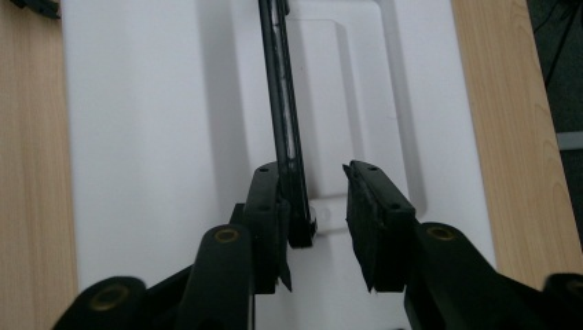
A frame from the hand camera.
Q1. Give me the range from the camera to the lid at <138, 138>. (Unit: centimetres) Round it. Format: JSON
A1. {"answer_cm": 14}

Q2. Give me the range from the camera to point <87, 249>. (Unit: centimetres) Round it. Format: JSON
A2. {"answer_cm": 12}

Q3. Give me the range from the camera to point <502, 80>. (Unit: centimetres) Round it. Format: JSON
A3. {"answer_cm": 33}

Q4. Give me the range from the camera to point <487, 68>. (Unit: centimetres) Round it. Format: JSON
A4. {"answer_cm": 33}

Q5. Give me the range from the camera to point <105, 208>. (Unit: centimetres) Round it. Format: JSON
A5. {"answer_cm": 13}

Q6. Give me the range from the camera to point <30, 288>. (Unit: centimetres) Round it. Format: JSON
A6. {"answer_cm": 23}

